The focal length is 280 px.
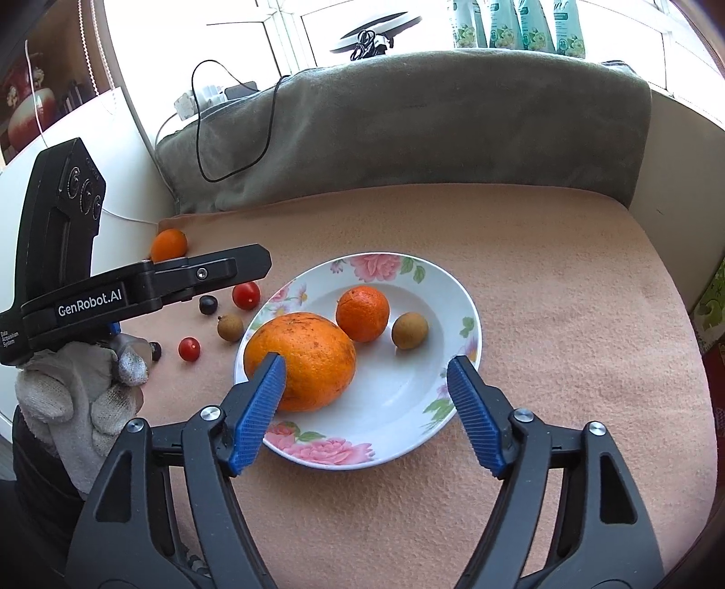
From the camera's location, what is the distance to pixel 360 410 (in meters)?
0.174

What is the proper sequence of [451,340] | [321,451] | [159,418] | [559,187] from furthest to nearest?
[559,187] > [159,418] > [451,340] > [321,451]

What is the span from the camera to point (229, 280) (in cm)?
12.6

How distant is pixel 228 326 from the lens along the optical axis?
0.246m

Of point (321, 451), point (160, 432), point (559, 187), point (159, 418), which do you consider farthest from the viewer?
point (559, 187)

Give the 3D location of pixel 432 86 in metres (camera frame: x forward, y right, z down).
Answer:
(0.246, 0.075, -0.222)

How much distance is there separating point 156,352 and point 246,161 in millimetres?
304

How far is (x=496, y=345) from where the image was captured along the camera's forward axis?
0.186 m

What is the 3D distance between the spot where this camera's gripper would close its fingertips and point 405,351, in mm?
77

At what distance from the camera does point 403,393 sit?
0.175 meters

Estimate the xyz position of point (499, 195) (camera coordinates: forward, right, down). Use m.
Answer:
(0.303, 0.166, -0.111)

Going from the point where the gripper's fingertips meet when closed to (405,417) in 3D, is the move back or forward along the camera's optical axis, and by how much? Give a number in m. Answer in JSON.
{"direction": "forward", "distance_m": 0.022}

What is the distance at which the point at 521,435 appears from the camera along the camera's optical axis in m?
0.064

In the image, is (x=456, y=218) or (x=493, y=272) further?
(x=456, y=218)

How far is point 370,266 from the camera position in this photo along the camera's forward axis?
24.7cm

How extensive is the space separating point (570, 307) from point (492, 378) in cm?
9.7

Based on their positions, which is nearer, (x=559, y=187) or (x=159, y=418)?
(x=159, y=418)

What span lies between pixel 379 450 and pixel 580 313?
188mm

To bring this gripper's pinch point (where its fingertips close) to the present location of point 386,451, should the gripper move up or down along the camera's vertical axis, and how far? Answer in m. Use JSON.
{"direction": "down", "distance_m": 0.050}

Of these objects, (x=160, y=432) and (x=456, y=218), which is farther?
(x=456, y=218)

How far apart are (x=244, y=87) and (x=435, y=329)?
487 mm

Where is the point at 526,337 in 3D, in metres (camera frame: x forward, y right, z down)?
(0.182, 0.122, 0.039)

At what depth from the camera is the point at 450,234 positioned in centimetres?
28.6

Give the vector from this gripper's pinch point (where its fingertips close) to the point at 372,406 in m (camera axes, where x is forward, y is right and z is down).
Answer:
(0.046, 0.005, 0.044)

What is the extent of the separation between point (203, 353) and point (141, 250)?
0.389m

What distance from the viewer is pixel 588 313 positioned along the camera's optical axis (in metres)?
0.176
